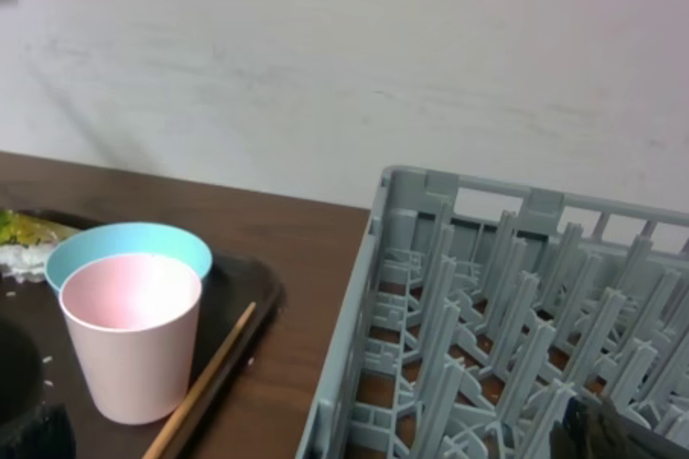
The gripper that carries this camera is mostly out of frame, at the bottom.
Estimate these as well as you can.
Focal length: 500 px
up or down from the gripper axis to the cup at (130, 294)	down
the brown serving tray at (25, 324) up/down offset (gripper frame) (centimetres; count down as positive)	12.2
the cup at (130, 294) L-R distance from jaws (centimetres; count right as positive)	-10.9
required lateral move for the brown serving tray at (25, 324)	left
